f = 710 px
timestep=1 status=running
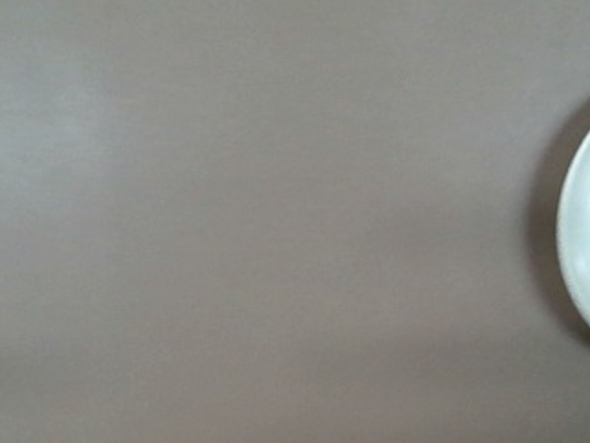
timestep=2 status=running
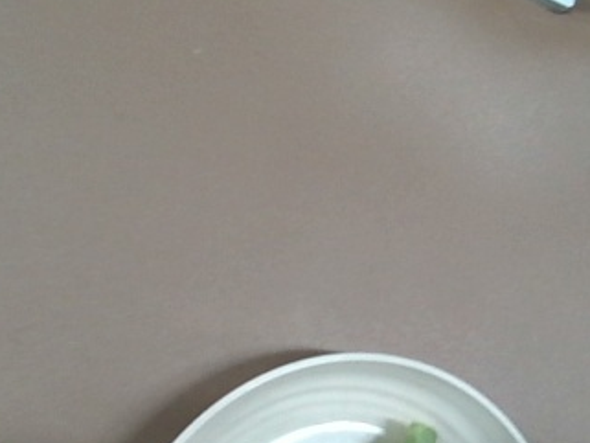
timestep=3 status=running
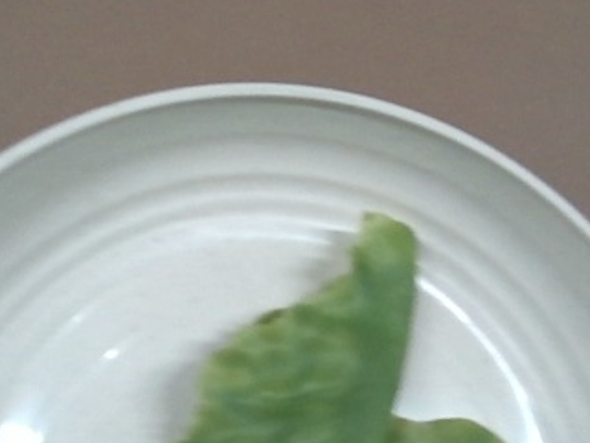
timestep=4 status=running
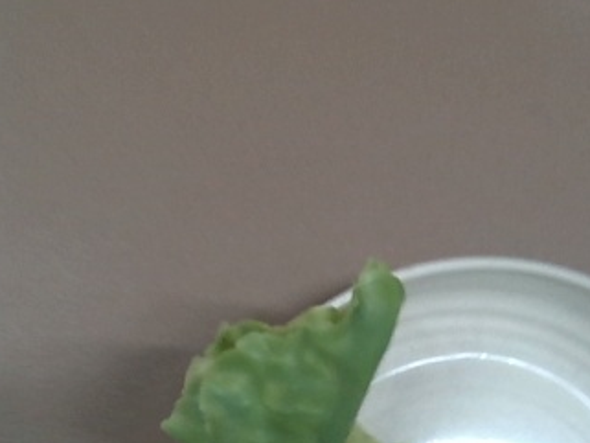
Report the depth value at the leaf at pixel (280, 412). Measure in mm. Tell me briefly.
I'd say 147 mm.
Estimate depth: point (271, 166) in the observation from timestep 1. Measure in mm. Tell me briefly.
It's about 469 mm away.
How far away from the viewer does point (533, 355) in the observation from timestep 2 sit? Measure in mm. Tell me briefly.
Its depth is about 334 mm.
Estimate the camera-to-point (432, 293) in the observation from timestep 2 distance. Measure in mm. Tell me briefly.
That's 321 mm.
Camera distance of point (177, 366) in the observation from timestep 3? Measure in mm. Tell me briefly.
Roughly 159 mm.
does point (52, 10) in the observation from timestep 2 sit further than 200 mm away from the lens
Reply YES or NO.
YES.
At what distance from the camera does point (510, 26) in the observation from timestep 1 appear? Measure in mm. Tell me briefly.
That's 468 mm.
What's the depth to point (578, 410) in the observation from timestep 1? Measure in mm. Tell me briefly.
Somewhere near 486 mm.
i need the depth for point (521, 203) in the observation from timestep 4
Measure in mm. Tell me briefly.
About 261 mm from the camera.
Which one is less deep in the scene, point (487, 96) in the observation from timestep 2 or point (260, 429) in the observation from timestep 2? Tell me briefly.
Closer: point (260, 429) in the observation from timestep 2
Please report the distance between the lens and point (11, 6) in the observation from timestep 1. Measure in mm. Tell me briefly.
The depth is 458 mm.
